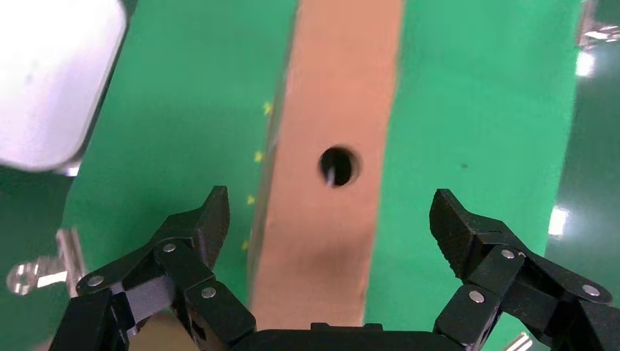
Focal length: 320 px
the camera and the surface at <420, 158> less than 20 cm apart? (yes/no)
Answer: no
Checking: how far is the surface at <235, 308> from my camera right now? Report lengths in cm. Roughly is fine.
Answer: about 8 cm
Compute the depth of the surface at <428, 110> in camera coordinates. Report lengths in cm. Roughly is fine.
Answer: about 42 cm
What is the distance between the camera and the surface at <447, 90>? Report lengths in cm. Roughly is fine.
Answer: about 43 cm
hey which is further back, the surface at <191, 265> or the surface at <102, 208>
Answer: the surface at <102, 208>
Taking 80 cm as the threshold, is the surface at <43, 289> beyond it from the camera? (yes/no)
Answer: no
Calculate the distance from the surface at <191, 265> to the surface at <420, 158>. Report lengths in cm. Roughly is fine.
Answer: about 37 cm
